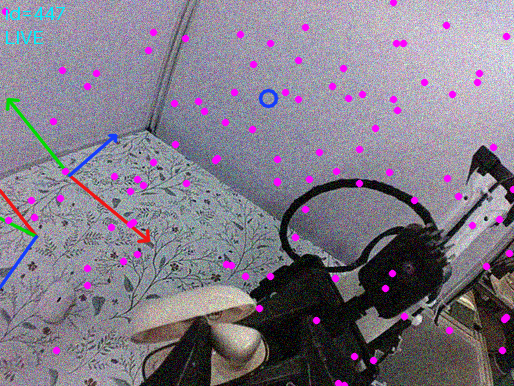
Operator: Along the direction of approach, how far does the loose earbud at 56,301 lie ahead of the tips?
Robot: 124 millimeters.
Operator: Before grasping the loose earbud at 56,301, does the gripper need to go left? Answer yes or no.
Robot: Yes.
